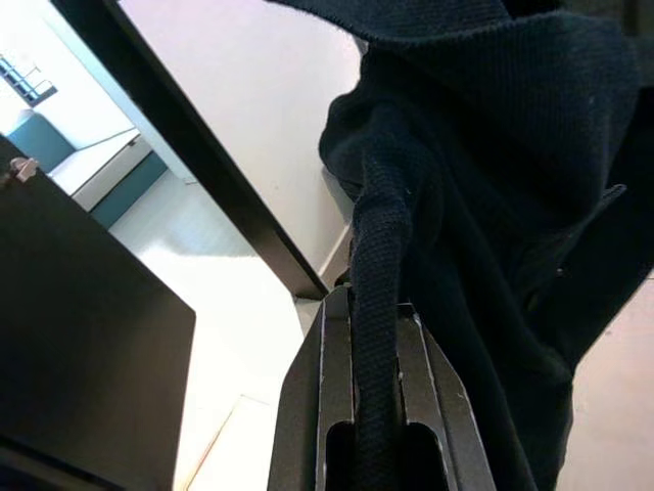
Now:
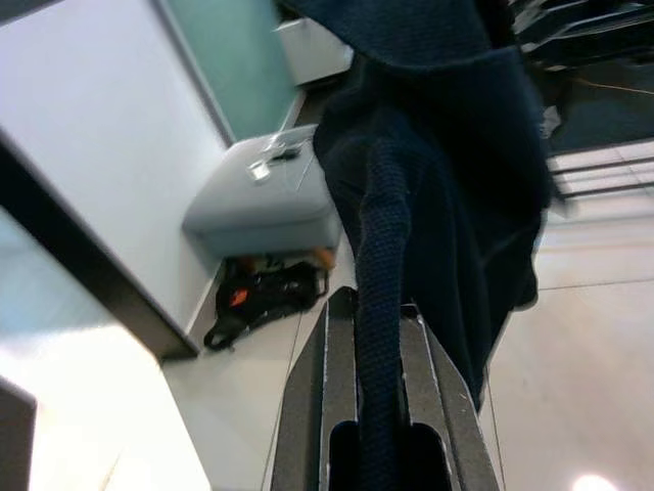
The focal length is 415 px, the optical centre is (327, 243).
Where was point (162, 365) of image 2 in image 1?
[296, 302]
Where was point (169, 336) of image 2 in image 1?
[302, 275]
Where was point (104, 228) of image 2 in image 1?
[250, 168]
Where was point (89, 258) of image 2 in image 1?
[236, 195]
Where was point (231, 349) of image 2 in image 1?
hidden
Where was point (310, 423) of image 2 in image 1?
on the gripper
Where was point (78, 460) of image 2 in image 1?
[222, 371]
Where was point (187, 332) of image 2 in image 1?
[319, 275]
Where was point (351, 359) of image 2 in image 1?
on the gripper
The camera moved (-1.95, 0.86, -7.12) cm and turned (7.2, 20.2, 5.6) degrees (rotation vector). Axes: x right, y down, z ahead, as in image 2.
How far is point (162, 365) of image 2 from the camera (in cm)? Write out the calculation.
Match in image 1: (296, 302)
Lens distortion: small
With the camera's turn undone = (296, 302) rotated by (-7.2, -20.2, -5.6) degrees = (145, 376)
Parallax in x = 145 − 162 = -17 px
Pixels from centre = 145 − 327 = -182 px
Depth = (focal length × move right − pixels from centre × move ahead) / parallax = (415 × (-1.95) − (-182) × (-7.12)) / (-17) = (-809.25 − 1295.84) / (-17) = -2105.09 / (-17) = 123.8 cm
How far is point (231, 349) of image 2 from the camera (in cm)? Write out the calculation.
Match in image 1: hidden, so can't triangulate
Estimated depth ≈ 120.3 cm
